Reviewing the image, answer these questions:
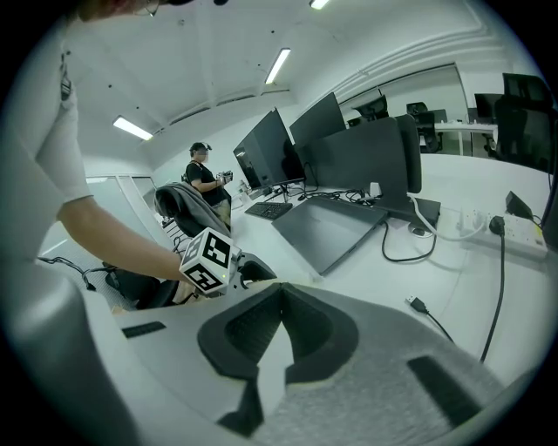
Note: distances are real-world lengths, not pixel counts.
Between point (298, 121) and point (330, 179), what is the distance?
59.2cm

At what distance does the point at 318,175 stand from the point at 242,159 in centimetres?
60.4

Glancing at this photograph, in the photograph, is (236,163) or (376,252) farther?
(236,163)

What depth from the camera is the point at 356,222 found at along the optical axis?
0.33 m

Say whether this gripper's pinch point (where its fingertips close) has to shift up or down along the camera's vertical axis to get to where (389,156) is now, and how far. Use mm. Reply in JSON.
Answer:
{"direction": "up", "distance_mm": 237}

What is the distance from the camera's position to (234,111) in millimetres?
3349

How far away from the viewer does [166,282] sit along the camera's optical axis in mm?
1226

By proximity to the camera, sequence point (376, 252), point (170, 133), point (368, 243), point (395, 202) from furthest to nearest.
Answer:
1. point (170, 133)
2. point (395, 202)
3. point (368, 243)
4. point (376, 252)

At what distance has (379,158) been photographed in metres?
0.33

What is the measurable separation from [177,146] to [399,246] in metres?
4.87

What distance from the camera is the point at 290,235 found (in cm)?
42.9

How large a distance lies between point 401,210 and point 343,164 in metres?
0.29

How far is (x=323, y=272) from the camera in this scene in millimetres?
260

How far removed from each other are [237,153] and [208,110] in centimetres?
406.5

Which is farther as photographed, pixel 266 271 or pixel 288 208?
pixel 288 208

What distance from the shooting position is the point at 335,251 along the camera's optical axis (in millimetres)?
288

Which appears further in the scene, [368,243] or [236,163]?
[236,163]

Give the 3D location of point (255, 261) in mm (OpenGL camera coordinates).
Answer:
(-60, -99, -297)

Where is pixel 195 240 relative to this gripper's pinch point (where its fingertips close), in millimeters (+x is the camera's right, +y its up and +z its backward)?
(-145, 15, -103)

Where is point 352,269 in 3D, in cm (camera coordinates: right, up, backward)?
(15.6, -10.9, -25.4)

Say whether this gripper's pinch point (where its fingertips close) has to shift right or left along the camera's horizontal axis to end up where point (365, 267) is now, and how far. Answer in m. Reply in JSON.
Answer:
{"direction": "right", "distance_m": 0.187}

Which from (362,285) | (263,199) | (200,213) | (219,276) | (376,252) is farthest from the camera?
(263,199)

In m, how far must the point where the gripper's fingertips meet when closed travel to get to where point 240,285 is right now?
0.17

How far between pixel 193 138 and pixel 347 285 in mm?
4722

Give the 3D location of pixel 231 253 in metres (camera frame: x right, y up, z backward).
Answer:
(-0.092, -0.063, -0.234)

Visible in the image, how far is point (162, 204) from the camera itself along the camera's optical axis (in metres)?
0.51

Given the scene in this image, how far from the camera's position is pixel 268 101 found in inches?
141.07
